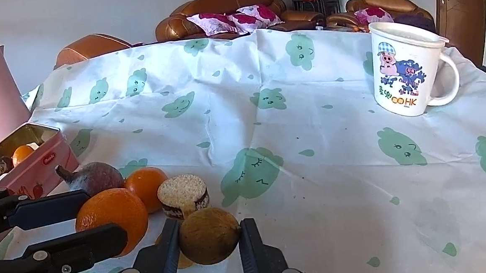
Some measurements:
For a loop over y counting down from height-1 in top-left-origin pixel coordinates, which is reached first, the pink kettle or the brown fruit near (210, 233)?

The brown fruit

Suppose a light puff of air blows the brown fruit near (210, 233) slightly toward the camera's left. Do the brown fruit near (210, 233) and the pink kettle end up further apart or closer together?

Closer together

Which way in the image would the pink kettle need to slide to cover the purple fruit near (91, 178), right or left?

Right

If an editor dragged the two together until they overlapped, respecting occlusion by depth, which of the brown fruit near (210, 233) or the pink kettle would stay fully visible?

The brown fruit

In a mirrored copy of this image, which would be further left, the brown fruit near (210, 233) or the purple fruit near (91, 178)?

The brown fruit

A time-of-flight sensor at the camera times light round trips. Which gives the longer round trip: the pink kettle or the brown fruit near (210, 233)?

The pink kettle

